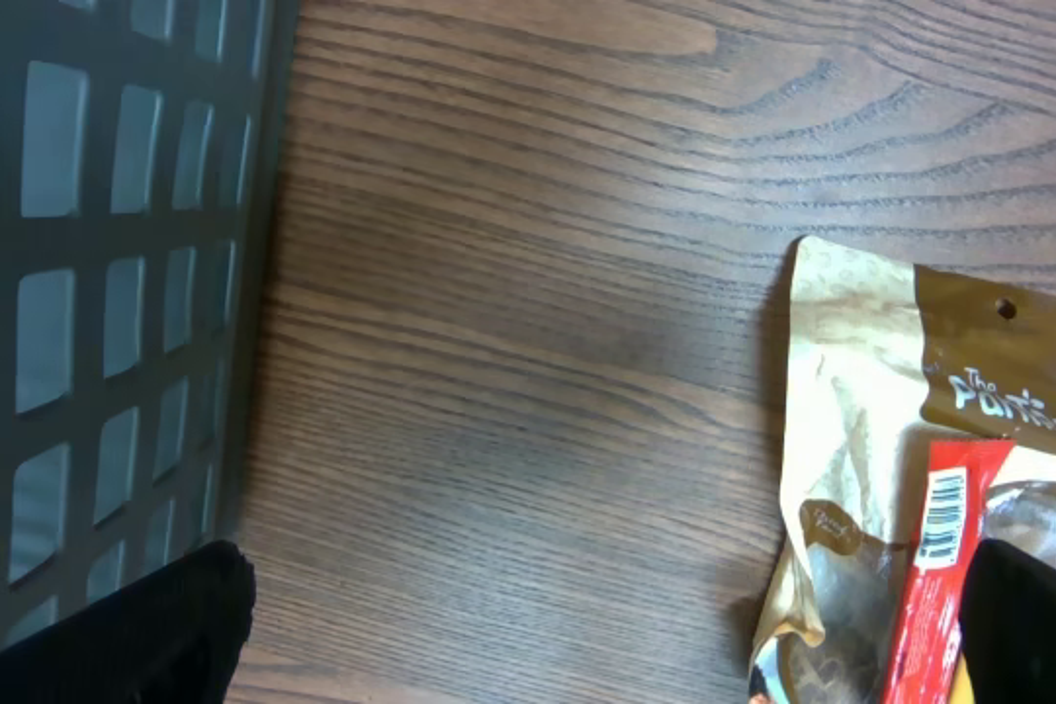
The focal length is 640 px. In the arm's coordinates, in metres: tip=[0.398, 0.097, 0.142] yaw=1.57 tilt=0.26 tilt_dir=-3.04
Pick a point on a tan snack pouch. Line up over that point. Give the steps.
Tan snack pouch: pixel (935, 352)
Spot straight below the gripper: (601, 365)
Offset right in the picture ~ 0.114 m
Offset up in the picture ~ 0.011 m
Picture right, in the arm's axes = (cos(yaw), sin(yaw)) = (cos(1.57), sin(1.57)) = (0.001, 1.000)
Picture up, in the arm's axes = (-sin(yaw), cos(yaw)) = (-1.000, 0.001)
Move = offset right * picture right + offset up * picture up = 0.114 * (0.001, 1.000) + 0.011 * (-1.000, 0.001) = (-0.011, 0.114) m
Target = tip + move = (0.398, 0.097) + (-0.011, 0.114) = (0.387, 0.211) m
Distance to move = sqrt((-0.011)**2 + 0.114**2) = 0.115 m
Already lined up (within 0.02 m)? 0.115 >= 0.02, so no
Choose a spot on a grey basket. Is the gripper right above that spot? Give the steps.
Grey basket: pixel (124, 90)
Spot straight below the gripper: (601, 365)
Offset right in the picture ~ -0.097 m
Offset up in the picture ~ 0.079 m
Picture right, in the arm's axes = (cos(yaw), sin(yaw)) = (cos(1.57), sin(1.57)) = (0.001, 1.000)
Picture up, in the arm's axes = (-sin(yaw), cos(yaw)) = (-1.000, 0.001)
Move = offset right * picture right + offset up * picture up = -0.097 * (0.001, 1.000) + 0.079 * (-1.000, 0.001) = (-0.079, -0.097) m
Target = tip + move = (0.398, 0.097) + (-0.079, -0.097) = (0.319, 0.000) m
Distance to move = sqrt((-0.079)**2 + (-0.097)**2) = 0.125 m
Lined up (within 0.02 m)? 0.125 >= 0.02, so no
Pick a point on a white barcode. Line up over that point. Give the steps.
White barcode: pixel (945, 491)
Spot straight below the gripper: (601, 365)
Offset right in the picture ~ 0.110 m
Offset up in the picture ~ -0.028 m
Picture right, in the arm's axes = (cos(yaw), sin(yaw)) = (cos(1.57), sin(1.57)) = (0.001, 1.000)
Picture up, in the arm's axes = (-sin(yaw), cos(yaw)) = (-1.000, 0.001)
Move = offset right * picture right + offset up * picture up = 0.110 * (0.001, 1.000) + (-0.028) * (-1.000, 0.001) = (0.028, 0.110) m
Target = tip + move = (0.398, 0.097) + (0.028, 0.110) = (0.426, 0.207) m
Distance to move = sqrt(0.028**2 + 0.110**2) = 0.114 m
Already lined up (within 0.02 m)? 0.114 >= 0.02, so no
